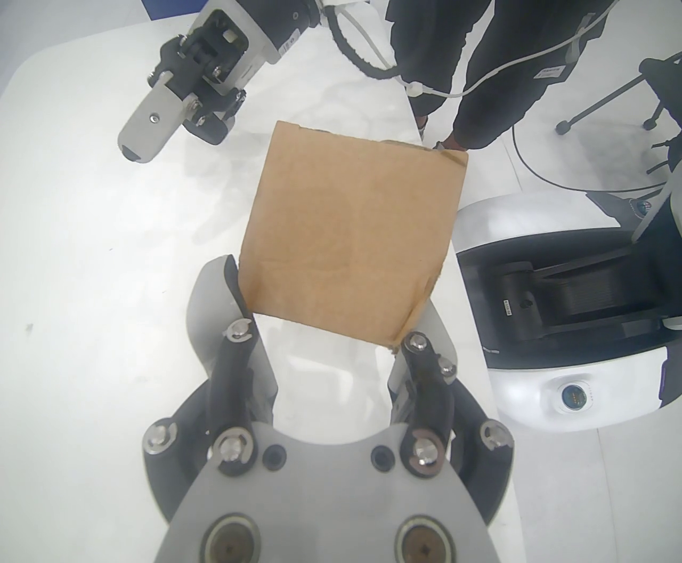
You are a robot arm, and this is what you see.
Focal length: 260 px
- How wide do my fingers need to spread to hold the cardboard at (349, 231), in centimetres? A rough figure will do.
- The cardboard at (349, 231) has a width of 8 cm.
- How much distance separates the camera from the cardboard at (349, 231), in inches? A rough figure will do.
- The estimated depth of the cardboard at (349, 231) from the camera is 4 in.
